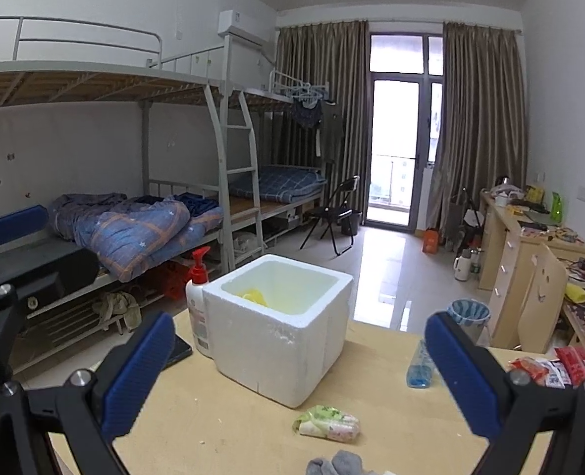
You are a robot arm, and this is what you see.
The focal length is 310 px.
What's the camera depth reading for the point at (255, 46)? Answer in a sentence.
The distance from the camera to the point at (255, 46) is 336.7 cm.
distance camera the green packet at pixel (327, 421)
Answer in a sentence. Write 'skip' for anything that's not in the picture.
Along the camera's viewing axis, the green packet at pixel (327, 421) is 34.9 cm out.
